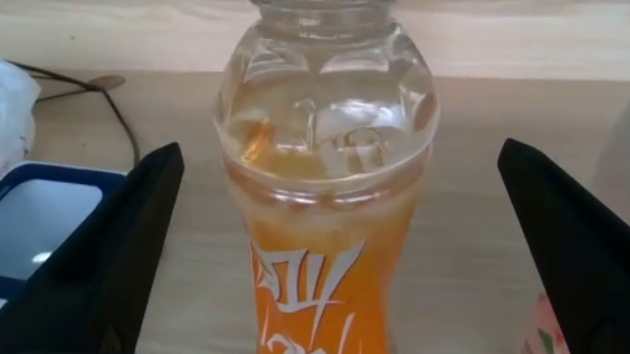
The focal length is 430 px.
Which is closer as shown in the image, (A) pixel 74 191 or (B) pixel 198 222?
(A) pixel 74 191

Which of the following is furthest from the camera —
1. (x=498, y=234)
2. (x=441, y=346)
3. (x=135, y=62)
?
(x=135, y=62)

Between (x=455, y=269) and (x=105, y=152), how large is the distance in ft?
1.119

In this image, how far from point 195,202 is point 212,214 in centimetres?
2.2

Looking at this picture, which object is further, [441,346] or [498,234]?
[498,234]

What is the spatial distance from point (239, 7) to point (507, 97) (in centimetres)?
32.7

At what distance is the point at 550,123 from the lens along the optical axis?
16.99 inches

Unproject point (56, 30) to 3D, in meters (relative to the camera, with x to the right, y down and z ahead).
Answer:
(-0.344, -0.196, 0.558)

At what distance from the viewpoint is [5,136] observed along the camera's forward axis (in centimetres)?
34.4

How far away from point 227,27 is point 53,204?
0.341 meters

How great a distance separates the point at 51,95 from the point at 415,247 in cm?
47.4

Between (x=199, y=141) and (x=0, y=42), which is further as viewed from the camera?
(x=0, y=42)

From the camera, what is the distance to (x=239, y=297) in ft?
0.928

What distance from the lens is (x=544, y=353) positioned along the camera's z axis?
0.656ft

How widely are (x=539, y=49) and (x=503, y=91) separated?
0.065 m

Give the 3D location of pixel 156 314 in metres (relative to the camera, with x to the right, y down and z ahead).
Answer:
(-0.102, 0.089, 0.274)

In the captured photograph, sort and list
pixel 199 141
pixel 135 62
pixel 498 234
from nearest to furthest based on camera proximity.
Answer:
1. pixel 498 234
2. pixel 199 141
3. pixel 135 62

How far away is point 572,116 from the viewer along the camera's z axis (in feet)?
1.447

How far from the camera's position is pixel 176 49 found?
0.553 m

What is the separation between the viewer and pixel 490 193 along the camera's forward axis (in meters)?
0.354

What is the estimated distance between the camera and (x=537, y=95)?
476 millimetres

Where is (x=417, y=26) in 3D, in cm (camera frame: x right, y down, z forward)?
(11.7, -17.3, 48.6)

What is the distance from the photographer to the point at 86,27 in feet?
1.804
